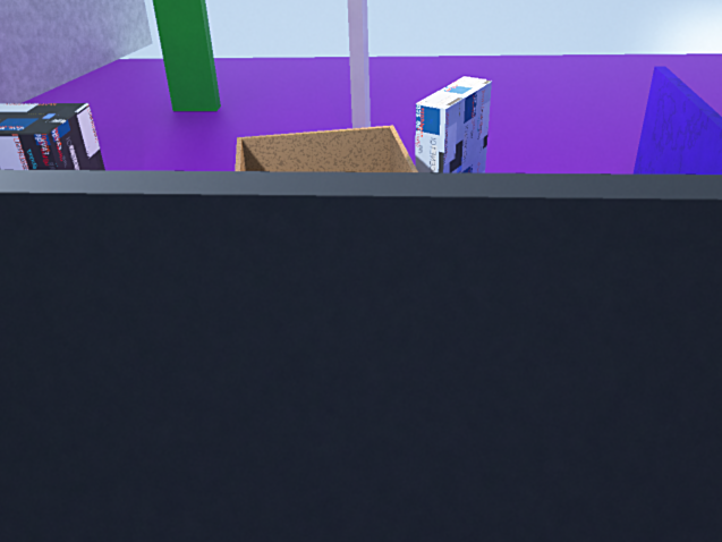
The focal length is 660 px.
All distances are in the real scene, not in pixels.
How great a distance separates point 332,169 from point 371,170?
0.253 ft

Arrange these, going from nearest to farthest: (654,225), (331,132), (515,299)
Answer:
(654,225), (515,299), (331,132)

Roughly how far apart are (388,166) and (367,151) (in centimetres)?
5.3

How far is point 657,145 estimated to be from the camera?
1.237 meters

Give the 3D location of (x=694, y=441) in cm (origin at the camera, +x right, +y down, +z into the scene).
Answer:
(13.6, 7.0, 27.2)

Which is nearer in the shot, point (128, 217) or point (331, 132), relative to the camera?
point (128, 217)

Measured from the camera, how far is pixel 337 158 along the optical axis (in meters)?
1.297

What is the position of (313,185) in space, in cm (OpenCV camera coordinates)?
(-1.7, -3.0, 23.5)

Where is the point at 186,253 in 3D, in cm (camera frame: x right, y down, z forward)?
(-6.4, -0.6, 24.5)

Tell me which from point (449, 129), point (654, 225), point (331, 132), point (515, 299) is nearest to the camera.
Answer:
point (654, 225)

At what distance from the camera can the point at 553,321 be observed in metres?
0.247

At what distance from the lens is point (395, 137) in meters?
1.230

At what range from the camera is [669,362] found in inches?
9.92

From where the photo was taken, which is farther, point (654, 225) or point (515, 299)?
point (515, 299)

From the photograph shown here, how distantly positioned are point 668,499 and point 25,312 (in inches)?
11.14

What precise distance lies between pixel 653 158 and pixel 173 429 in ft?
3.908

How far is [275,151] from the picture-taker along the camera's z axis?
1272mm

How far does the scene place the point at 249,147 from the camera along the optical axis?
4.139 feet

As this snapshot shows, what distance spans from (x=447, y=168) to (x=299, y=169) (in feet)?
0.965

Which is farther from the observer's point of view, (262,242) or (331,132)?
(331,132)

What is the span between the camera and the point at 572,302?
0.792ft

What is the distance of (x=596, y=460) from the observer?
0.282 m

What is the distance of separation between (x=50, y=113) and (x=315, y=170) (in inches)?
40.22
